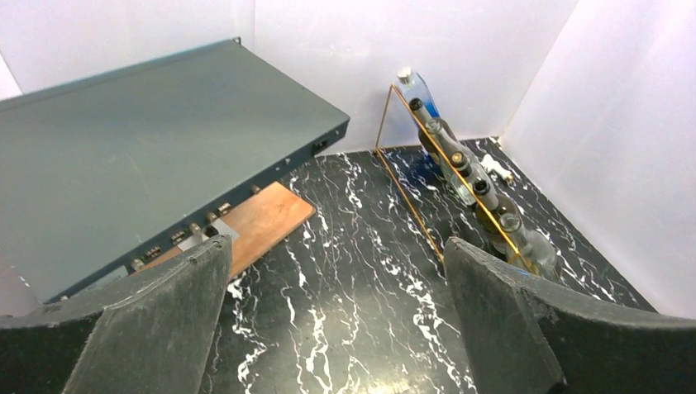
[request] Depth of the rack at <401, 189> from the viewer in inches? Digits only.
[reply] 36
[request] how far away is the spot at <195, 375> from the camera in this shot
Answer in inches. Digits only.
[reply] 4
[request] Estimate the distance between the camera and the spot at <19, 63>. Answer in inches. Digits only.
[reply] 23
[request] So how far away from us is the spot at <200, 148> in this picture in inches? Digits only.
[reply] 18
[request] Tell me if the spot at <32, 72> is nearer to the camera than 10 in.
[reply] nope
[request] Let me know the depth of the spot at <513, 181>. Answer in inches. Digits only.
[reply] 40
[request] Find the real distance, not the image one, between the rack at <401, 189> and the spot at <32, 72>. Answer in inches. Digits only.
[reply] 31
